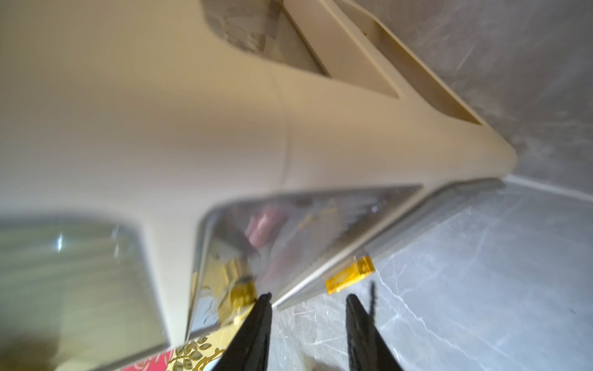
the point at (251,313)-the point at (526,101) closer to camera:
The point at (251,313).
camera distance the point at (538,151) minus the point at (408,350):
-6.6 cm.
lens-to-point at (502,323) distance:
12.4 cm.
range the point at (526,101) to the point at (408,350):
18.4 cm.
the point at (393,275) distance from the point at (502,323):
7.1 cm.
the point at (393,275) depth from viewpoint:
18.3 cm.
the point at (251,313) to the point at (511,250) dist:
14.5 cm.
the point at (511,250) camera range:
11.9 cm.
